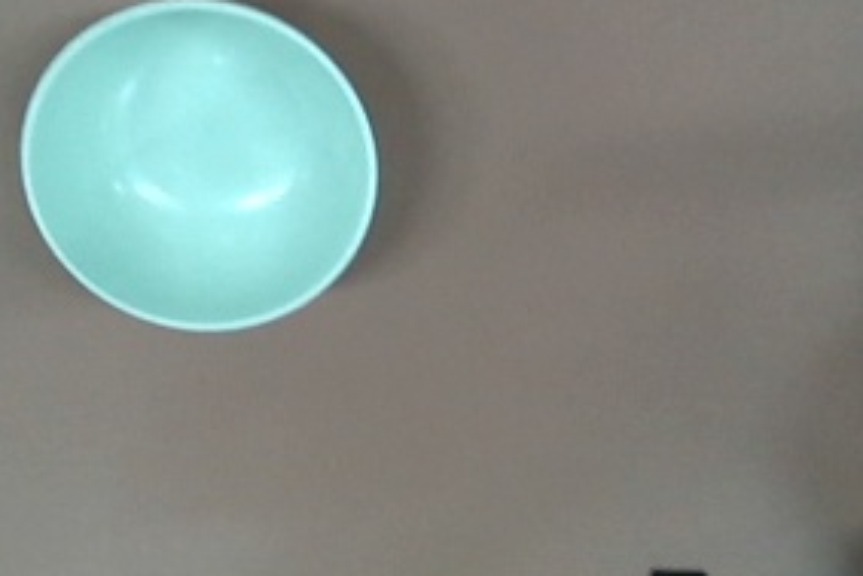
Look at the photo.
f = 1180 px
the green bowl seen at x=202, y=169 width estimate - 13.5 centimetres
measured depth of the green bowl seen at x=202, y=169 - 50.6 centimetres
